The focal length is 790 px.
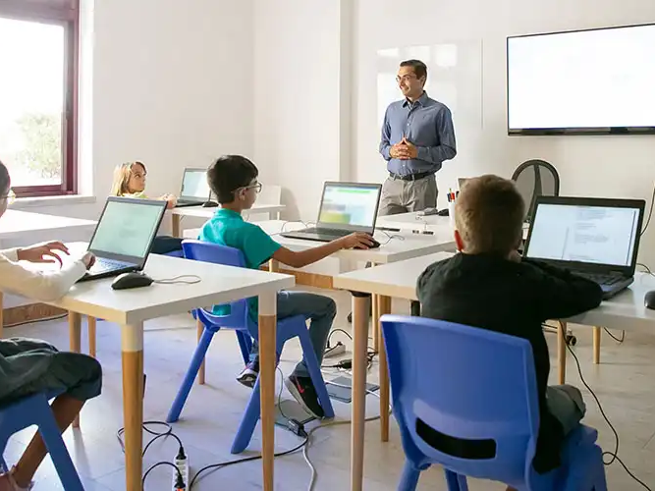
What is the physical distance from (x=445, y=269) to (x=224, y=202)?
134cm

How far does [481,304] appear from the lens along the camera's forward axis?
5.59ft

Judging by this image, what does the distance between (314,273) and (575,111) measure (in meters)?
2.34

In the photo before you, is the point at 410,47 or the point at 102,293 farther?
the point at 410,47

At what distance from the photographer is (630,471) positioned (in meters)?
2.69

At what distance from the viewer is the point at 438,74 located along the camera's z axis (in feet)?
18.1

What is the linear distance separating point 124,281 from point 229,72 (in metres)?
4.42

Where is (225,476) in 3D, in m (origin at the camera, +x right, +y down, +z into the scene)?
(-0.34, 0.77, 2.61)

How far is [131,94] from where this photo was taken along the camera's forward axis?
18.4 ft

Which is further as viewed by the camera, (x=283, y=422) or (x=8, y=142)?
(x=8, y=142)

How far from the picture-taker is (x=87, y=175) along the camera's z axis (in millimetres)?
5406

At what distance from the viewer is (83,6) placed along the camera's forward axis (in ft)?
17.6

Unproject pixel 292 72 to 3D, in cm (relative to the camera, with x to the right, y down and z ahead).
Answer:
(-28, -139, 632)

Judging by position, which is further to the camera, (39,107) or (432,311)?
(39,107)

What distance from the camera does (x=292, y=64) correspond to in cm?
631

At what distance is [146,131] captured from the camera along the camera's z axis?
5.74 meters

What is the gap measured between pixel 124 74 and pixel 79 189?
0.87 metres

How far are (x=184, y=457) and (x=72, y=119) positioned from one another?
3.67 m

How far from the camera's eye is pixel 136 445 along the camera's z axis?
2.02 m

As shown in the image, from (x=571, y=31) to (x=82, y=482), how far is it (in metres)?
3.84

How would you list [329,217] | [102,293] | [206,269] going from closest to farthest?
[102,293], [206,269], [329,217]

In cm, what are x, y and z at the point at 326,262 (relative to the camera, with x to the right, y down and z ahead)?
(-1, 14, 623)

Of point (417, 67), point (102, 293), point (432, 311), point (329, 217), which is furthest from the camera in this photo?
point (417, 67)
